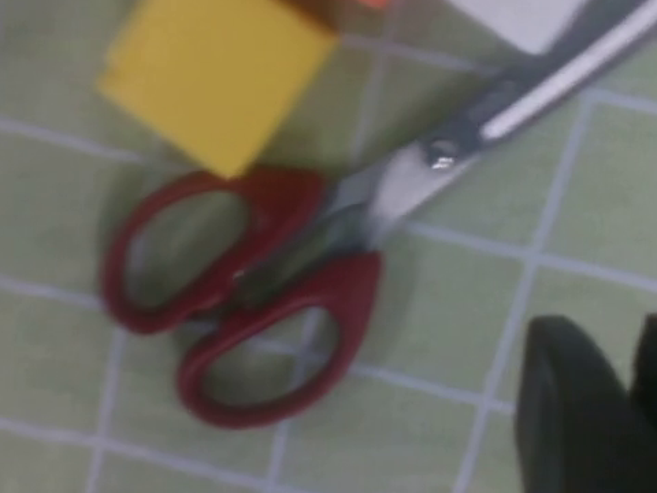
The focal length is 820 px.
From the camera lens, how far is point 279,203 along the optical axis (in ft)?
0.669

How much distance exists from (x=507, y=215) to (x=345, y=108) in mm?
48

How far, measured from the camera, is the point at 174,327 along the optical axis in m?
0.220

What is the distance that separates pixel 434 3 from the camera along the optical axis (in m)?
0.195

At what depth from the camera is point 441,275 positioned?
0.697 ft

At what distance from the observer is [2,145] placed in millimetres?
210

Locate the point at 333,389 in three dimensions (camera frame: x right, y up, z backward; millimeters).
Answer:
(1, -38, -222)

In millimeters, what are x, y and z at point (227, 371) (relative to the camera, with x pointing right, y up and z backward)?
(-27, -34, -223)

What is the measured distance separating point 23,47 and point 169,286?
7.1 centimetres

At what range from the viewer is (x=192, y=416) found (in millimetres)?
227

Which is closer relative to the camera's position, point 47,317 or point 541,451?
point 541,451

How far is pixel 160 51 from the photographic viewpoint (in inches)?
6.56

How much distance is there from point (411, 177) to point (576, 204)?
0.135 ft

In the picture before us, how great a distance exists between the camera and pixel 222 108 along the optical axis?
6.63 inches

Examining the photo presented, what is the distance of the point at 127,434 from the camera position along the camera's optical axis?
0.229m

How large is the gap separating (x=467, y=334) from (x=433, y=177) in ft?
0.142

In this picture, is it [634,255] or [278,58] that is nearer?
[278,58]

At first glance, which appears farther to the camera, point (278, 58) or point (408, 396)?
point (408, 396)

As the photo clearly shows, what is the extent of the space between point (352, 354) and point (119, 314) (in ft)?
0.201

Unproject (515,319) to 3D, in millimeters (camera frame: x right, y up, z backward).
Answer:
(48, -19, -214)

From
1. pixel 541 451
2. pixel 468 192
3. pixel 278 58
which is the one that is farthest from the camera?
pixel 468 192

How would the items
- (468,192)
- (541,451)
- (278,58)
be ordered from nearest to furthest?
(541,451) < (278,58) < (468,192)

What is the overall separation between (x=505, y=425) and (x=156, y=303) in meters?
0.098
